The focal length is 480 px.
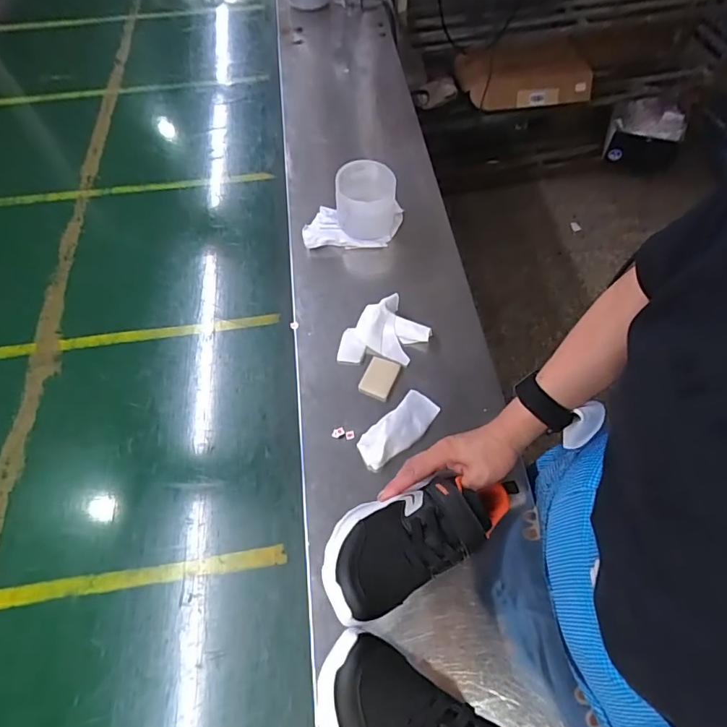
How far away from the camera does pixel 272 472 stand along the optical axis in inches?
23.93

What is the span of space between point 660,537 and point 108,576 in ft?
1.831

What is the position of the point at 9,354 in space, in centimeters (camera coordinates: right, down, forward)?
(-50.9, -1.2, 71.1)

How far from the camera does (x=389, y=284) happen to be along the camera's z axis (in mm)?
729

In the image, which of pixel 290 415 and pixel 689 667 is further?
pixel 290 415

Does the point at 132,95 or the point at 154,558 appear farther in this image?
the point at 132,95

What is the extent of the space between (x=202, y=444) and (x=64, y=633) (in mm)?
241

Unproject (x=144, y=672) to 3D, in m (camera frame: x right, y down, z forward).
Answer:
(-0.225, 0.318, 0.492)

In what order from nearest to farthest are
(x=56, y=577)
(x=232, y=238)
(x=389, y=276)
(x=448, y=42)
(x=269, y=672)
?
1. (x=269, y=672)
2. (x=56, y=577)
3. (x=389, y=276)
4. (x=232, y=238)
5. (x=448, y=42)

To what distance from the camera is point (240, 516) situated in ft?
1.902

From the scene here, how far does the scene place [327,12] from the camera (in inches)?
47.65

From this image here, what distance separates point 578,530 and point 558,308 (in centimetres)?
119.5

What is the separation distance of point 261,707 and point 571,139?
6.641 ft

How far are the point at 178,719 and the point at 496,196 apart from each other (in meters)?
1.816

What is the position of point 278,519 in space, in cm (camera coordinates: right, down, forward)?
(-10.2, 18.8, 57.5)

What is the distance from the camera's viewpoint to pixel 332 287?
0.741 m

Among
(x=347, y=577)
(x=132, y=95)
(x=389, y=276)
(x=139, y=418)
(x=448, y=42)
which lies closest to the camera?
(x=347, y=577)

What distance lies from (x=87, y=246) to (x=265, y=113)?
1.523ft

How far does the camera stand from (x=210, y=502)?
587 millimetres

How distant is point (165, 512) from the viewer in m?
0.583

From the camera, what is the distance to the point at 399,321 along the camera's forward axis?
672 millimetres

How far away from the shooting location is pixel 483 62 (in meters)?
1.449

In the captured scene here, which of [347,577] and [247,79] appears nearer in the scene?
[347,577]
